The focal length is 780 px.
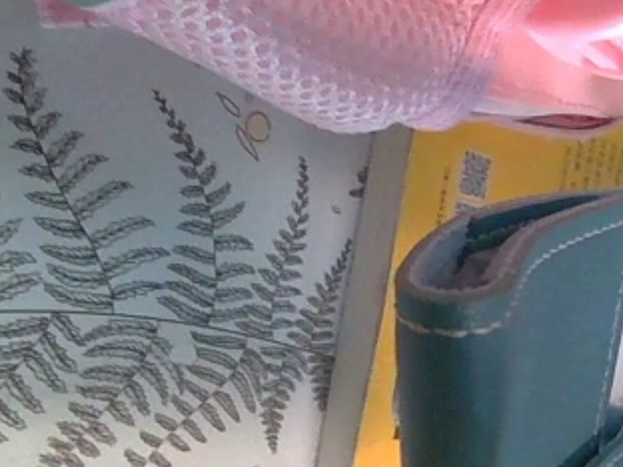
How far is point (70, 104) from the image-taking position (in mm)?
169

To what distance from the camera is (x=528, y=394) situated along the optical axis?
3.68 inches

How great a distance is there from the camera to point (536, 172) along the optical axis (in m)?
0.249

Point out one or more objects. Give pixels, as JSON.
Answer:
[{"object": "orange-yellow book", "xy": [584, 176]}, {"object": "dark teal snap-flap case", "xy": [524, 356]}]

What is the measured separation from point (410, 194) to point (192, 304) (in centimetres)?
6.5

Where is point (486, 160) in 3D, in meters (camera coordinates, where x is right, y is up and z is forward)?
(0.053, 0.022, 0.231)

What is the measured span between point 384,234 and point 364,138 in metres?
0.028

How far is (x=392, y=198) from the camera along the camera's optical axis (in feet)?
0.703

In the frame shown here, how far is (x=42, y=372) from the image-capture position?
0.170 metres

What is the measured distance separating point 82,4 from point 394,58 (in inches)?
1.96

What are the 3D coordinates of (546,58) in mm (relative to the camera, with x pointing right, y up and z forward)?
(50, 37, 163)

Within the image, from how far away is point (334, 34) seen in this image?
4.65 inches

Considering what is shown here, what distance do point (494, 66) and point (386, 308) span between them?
84mm

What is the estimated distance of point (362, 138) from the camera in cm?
22.0

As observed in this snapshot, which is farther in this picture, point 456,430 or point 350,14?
point 350,14

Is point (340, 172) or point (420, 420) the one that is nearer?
point (420, 420)

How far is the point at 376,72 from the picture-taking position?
12.7 centimetres

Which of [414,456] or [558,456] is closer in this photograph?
[414,456]
